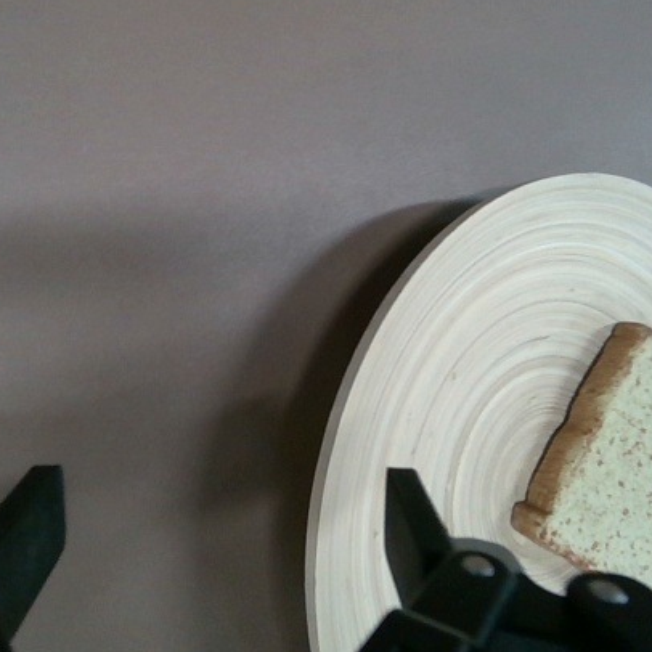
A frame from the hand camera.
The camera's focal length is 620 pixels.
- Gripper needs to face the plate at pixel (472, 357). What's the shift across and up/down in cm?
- For a straight-on approach to the plate, shift the end effector 10.3 cm to the right and 1.6 cm up.
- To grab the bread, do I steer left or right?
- Relative to the gripper, the bread is on the right.
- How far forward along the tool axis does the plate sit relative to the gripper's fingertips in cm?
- In the gripper's forward direction, the gap from the tips to the plate measures 11.1 cm.
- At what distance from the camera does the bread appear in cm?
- The distance between the lens and the bread is 29.8 cm.
